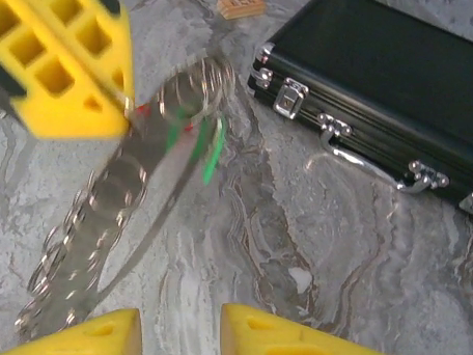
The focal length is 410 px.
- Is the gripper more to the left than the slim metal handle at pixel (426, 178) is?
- yes
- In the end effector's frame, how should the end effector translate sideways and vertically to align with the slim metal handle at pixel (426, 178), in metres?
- 0.224 metres right, 0.087 metres down
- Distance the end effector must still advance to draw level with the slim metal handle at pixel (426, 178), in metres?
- approx. 0.255 metres
